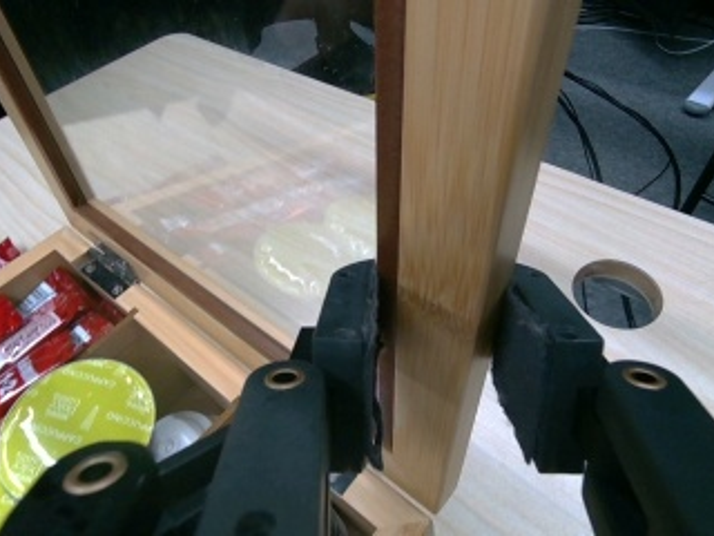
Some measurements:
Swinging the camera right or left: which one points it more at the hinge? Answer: left
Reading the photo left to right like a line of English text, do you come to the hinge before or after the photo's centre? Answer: before
